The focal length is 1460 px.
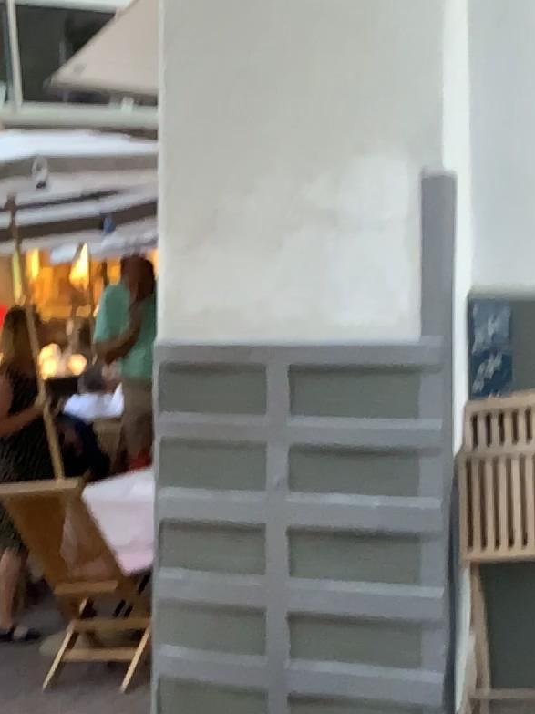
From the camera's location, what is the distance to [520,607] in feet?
14.8

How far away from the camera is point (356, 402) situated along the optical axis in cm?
467

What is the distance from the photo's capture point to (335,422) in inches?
185

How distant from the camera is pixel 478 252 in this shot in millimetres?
4657

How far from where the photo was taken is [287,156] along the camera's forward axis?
4.78 m
